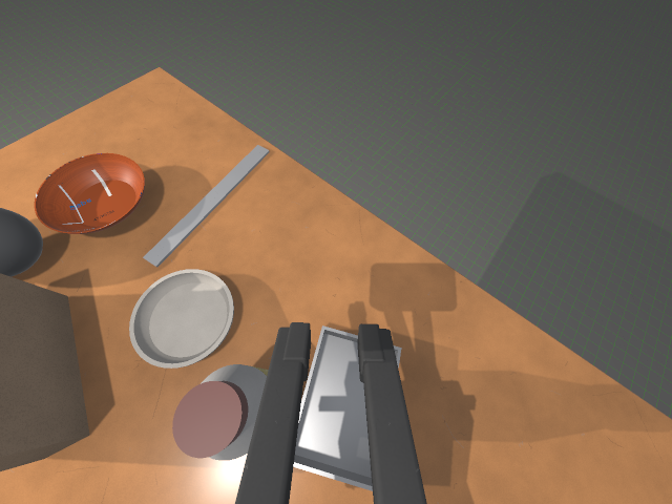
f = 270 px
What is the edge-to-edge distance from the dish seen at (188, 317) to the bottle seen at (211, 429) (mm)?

31 millimeters.

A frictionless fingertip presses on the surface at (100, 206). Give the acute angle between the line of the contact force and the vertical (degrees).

0°.

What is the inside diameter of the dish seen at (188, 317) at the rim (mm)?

81 millimeters.

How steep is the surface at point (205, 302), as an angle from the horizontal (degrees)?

0°.

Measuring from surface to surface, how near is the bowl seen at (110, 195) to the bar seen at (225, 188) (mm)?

37 millimeters.

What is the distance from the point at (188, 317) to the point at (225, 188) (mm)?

151 millimeters.

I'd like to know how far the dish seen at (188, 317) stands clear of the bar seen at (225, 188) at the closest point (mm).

26 millimeters.

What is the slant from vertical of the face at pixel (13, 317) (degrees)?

0°.

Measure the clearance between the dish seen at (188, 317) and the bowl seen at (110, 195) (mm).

75 millimeters.

